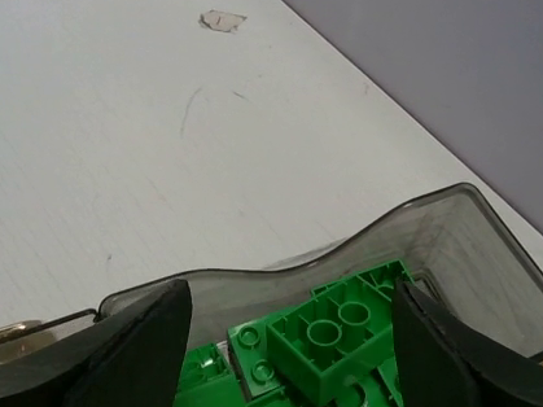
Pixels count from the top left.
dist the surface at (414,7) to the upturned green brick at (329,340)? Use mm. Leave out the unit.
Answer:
199
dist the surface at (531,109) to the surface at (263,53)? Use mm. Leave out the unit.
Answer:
175
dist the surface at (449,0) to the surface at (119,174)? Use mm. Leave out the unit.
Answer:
199
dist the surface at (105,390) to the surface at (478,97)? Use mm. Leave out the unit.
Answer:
256
